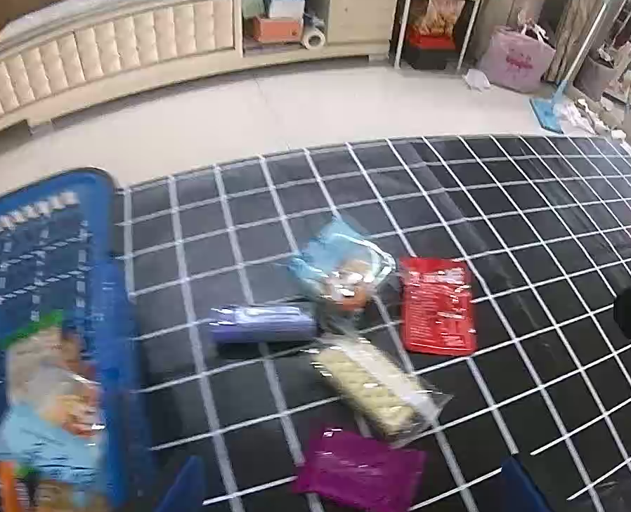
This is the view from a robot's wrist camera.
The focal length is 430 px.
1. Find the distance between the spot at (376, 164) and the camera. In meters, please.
0.470
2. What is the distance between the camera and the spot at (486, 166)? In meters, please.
0.486
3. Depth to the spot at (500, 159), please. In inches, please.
19.7
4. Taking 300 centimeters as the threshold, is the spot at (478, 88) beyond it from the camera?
no
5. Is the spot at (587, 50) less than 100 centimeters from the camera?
no
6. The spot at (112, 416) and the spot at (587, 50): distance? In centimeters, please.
217.3
